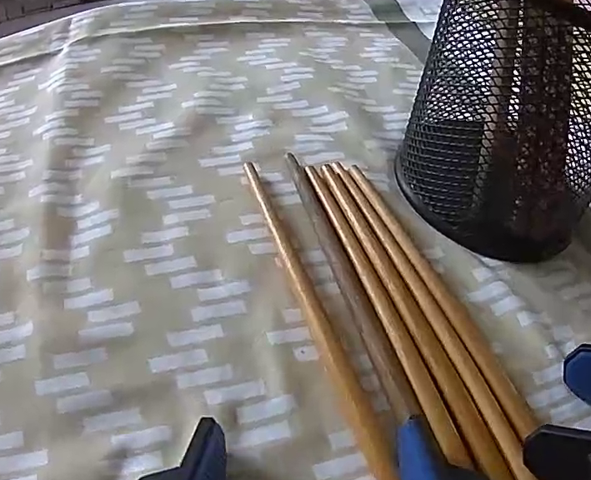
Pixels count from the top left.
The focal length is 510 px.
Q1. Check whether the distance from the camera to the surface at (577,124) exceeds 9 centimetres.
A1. yep

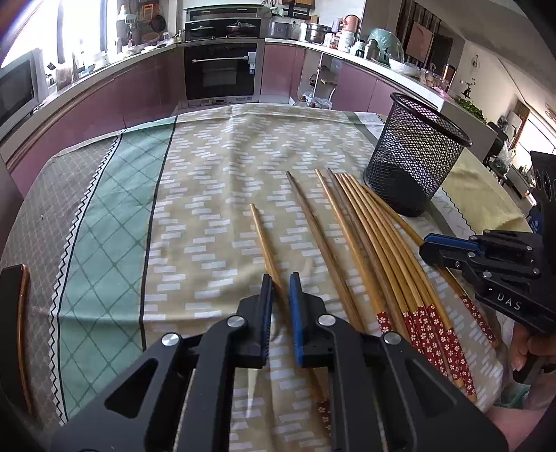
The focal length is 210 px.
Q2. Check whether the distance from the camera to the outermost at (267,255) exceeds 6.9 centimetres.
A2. yep

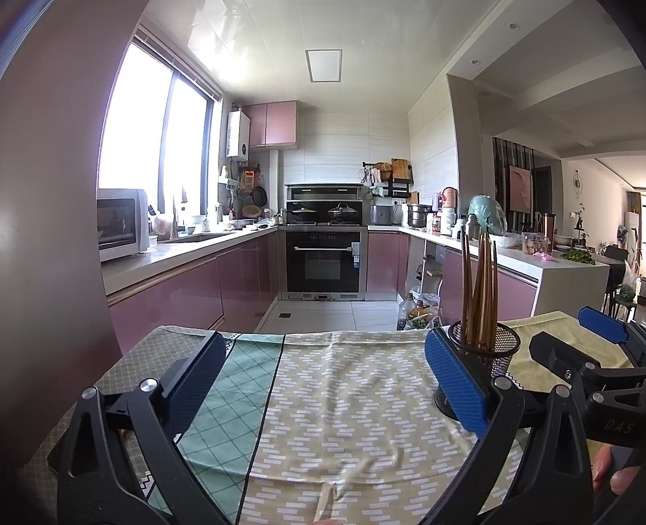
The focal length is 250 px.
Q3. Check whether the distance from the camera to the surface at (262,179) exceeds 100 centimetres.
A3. yep

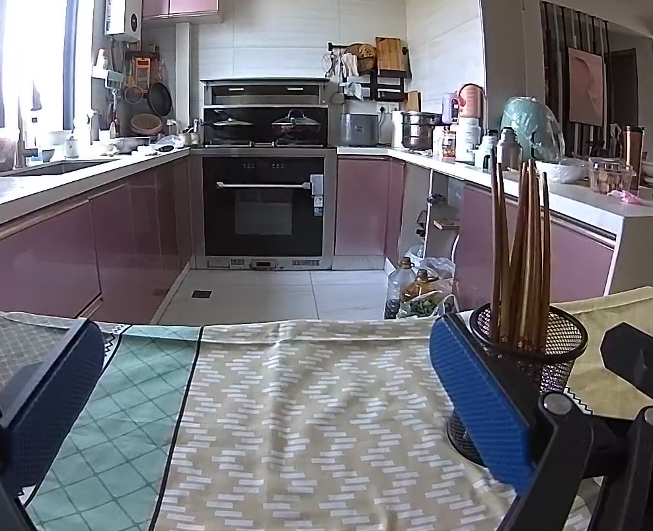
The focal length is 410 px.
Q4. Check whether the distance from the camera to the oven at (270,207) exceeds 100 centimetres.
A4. yep

